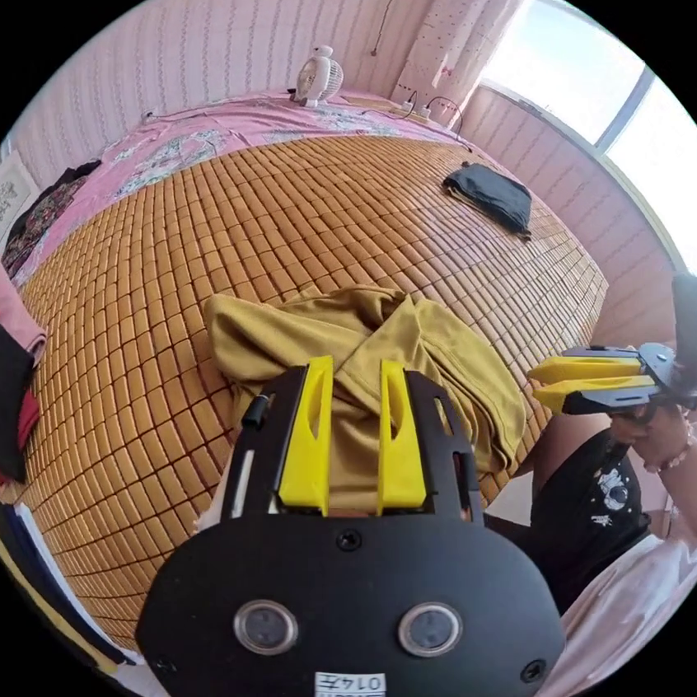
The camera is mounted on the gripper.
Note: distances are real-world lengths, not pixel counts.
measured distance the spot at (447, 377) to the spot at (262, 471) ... 204mm
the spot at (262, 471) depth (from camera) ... 65mm
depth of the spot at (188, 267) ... 244mm
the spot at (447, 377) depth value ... 222mm
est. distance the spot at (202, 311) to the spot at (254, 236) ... 124mm
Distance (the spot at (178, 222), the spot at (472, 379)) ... 459mm
